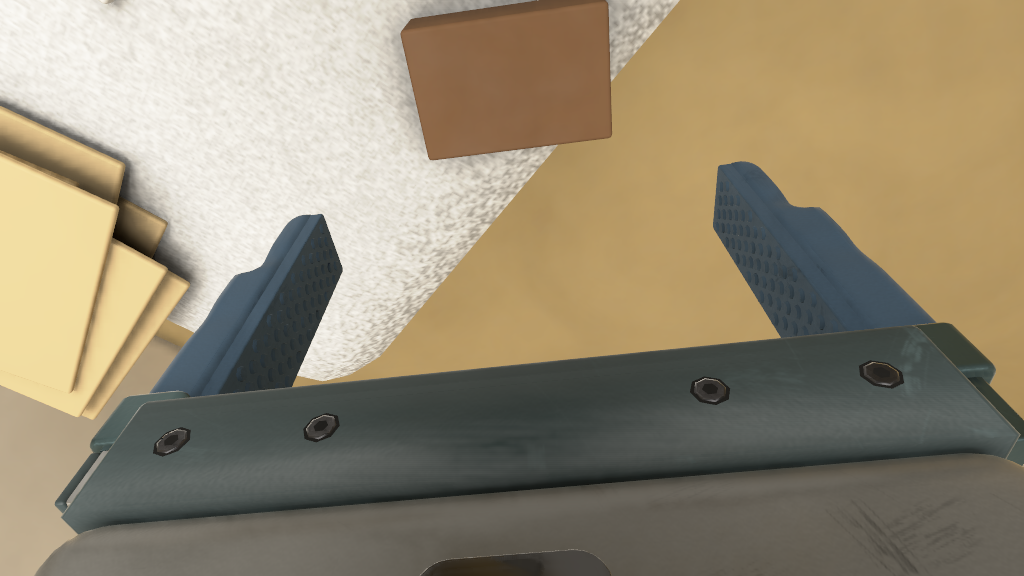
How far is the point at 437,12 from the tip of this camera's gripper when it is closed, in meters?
0.154

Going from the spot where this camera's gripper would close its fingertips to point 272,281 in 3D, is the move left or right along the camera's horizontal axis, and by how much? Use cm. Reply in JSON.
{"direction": "left", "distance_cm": 5.9}

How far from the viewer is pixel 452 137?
26.7 cm

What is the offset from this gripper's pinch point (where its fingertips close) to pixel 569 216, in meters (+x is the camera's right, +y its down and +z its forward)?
(0.121, -0.134, 1.038)

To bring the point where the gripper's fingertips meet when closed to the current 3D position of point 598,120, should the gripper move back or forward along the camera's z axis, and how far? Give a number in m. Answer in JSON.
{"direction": "forward", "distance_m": 0.100}

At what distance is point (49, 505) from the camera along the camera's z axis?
3.374 ft

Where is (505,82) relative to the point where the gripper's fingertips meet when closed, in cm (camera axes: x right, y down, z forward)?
(-0.5, -7.3, 9.0)

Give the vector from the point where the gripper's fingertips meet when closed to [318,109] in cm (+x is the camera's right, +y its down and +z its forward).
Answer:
(-10.2, -7.3, 12.7)

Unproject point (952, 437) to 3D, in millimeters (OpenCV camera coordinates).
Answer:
(48, 16, 61)

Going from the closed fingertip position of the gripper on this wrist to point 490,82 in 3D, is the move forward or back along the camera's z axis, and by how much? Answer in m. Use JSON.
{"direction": "forward", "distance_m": 0.090}

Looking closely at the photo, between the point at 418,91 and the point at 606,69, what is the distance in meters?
0.085

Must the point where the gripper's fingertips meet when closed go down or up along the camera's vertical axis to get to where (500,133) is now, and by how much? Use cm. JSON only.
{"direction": "up", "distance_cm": 5.4}

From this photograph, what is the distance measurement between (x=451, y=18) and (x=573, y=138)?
0.077m

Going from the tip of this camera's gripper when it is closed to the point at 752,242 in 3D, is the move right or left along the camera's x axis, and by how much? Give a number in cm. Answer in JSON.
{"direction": "right", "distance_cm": 5.5}

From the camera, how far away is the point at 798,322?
0.371ft

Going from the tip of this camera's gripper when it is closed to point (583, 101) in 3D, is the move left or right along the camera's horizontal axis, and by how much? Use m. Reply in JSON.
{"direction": "right", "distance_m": 0.031}

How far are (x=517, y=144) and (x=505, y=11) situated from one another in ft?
0.189

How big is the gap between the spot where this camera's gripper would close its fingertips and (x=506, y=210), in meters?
1.040

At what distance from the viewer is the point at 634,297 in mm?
1325

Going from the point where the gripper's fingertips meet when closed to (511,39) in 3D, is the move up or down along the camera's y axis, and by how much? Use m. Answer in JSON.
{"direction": "up", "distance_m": 0.088}
